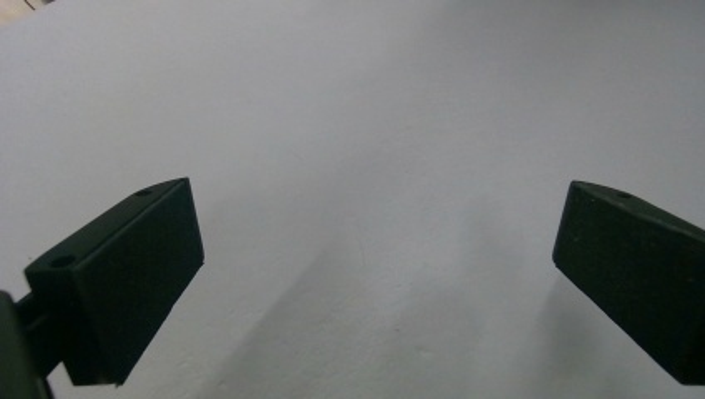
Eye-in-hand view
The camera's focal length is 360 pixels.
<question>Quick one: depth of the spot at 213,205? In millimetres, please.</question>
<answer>about 154 mm</answer>
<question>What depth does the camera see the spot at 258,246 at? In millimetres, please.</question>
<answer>about 140 mm</answer>
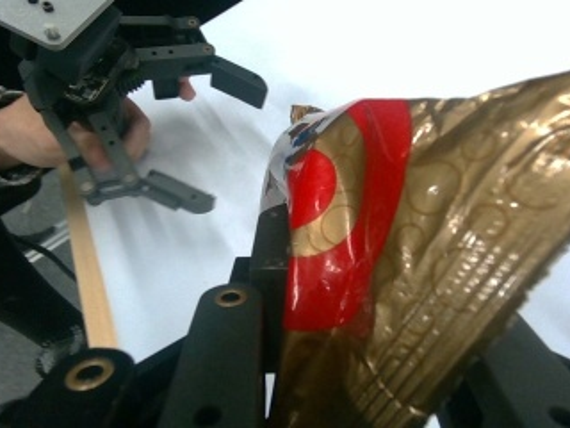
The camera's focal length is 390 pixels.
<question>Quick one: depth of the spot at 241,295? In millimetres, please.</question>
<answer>about 79 mm</answer>
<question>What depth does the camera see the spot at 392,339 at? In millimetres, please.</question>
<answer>about 62 mm</answer>
